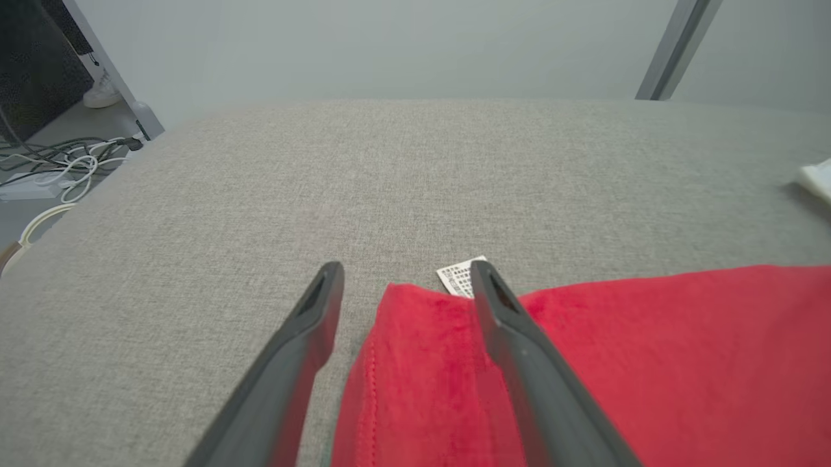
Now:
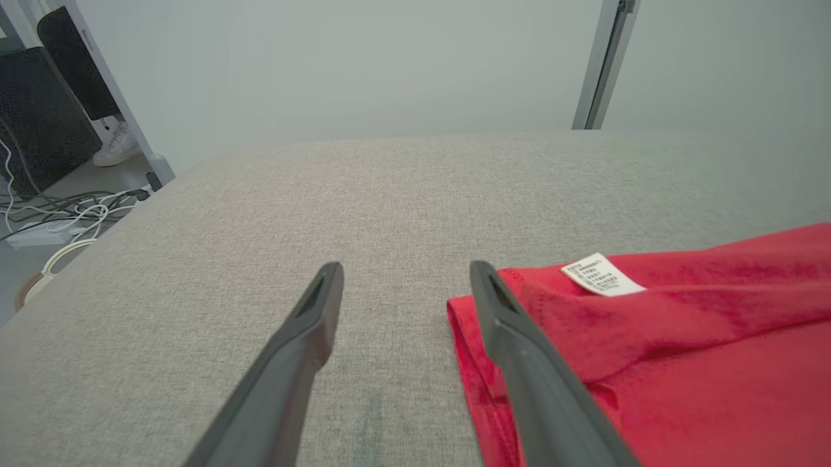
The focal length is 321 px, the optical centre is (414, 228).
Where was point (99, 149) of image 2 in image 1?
[90, 88]
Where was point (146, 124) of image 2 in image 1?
[123, 68]
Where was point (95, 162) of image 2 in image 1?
[85, 103]
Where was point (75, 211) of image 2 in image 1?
[63, 162]
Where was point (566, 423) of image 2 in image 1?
on the gripper
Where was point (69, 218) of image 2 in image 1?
[57, 170]
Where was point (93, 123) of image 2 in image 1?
[82, 58]
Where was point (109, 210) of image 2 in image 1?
[99, 162]
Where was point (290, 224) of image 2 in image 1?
[278, 259]
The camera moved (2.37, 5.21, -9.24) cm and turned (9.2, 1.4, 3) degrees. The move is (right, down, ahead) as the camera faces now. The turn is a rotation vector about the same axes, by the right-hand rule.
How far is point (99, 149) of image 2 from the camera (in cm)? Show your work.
Same point in image 1: (90, 88)
Lens distortion: too large to triangulate
Estimated depth ≈ 129.6 cm
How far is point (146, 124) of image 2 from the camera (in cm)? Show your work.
Same point in image 1: (123, 68)
Lens distortion: too large to triangulate
Estimated depth ≈ 67.3 cm
